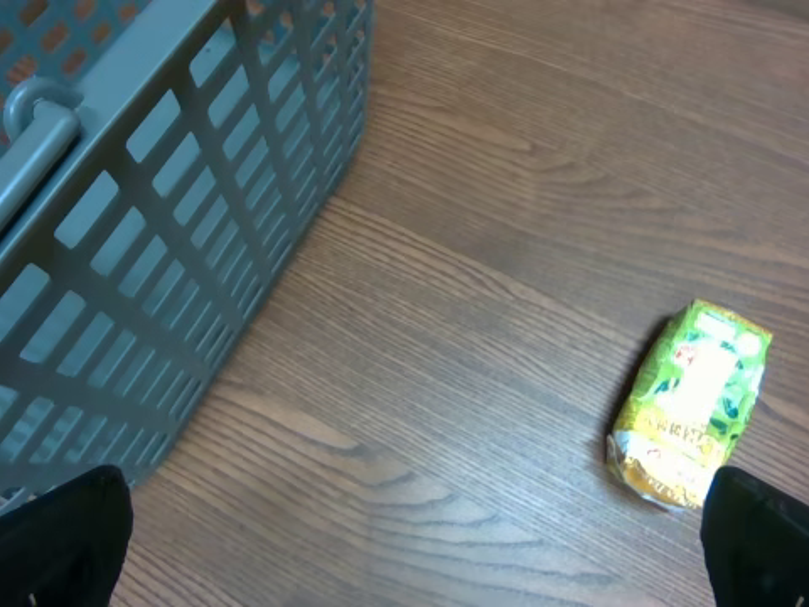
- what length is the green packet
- 13.9 centimetres.
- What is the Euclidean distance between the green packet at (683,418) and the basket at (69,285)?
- 34.1 centimetres.
